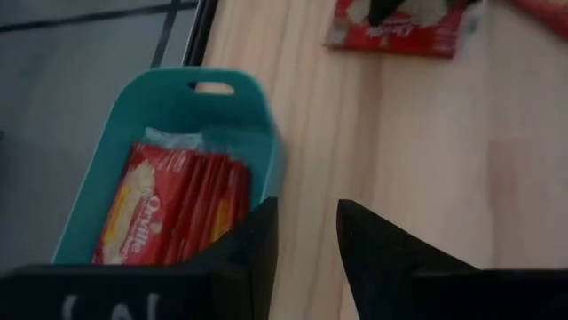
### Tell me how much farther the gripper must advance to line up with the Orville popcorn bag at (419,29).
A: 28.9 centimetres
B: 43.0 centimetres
A

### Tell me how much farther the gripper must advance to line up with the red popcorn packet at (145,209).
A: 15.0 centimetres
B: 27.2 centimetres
A

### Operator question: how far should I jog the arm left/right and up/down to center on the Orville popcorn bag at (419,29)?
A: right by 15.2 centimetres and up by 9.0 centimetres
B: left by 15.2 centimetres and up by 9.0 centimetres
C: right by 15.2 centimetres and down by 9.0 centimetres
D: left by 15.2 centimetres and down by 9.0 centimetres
A

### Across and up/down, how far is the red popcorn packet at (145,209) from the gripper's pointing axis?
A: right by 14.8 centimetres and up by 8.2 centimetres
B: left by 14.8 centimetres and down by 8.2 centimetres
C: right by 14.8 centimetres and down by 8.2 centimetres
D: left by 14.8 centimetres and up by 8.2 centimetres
B

